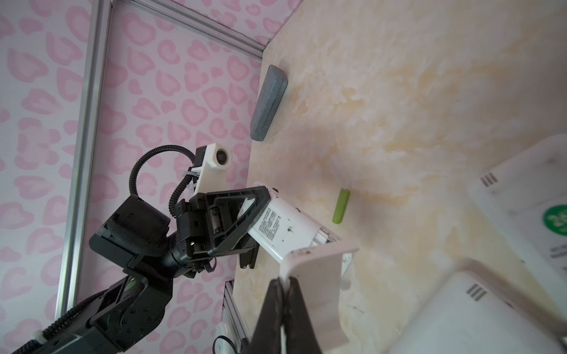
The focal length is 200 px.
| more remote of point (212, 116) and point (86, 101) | Point (212, 116). |
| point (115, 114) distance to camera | 51.3 cm. |
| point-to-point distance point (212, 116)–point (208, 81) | 9.9 cm. |
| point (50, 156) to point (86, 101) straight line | 14.9 cm. |
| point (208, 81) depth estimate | 60.7 cm. |
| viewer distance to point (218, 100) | 62.4 cm. |
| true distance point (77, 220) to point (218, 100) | 45.7 cm. |
